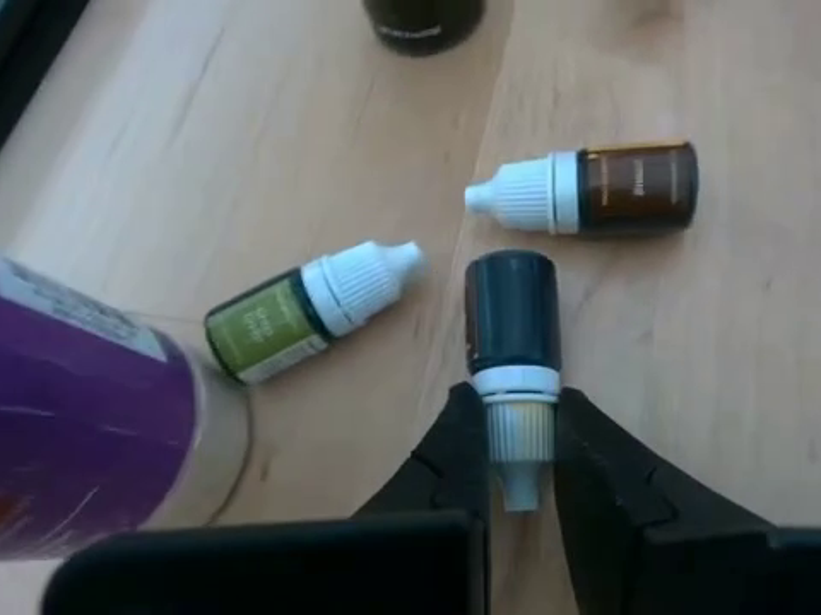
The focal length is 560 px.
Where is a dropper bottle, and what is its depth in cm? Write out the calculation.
Position in the image: (512, 310)
Edge pixels: (513, 250), (513, 511)
Size in the image = 511 - 250 = 261 px
Physical size: about 4.8 cm
Depth = focal length * physical size / size in the image = 560 * 4.8 / 261 = 10.3 cm
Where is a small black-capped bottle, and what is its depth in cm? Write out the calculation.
Position in the image: (437, 31)
Edge pixels: (373, 28), (474, 28)
Size in the image = 474 - 373 = 101 px
Physical size: about 2.8 cm
Depth = focal length * physical size / size in the image = 560 * 2.8 / 101 = 15.5 cm
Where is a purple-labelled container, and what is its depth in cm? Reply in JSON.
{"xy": [82, 427], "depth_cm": 8.1}
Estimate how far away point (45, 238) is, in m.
0.15
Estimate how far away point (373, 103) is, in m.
0.15
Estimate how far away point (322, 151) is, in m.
0.15
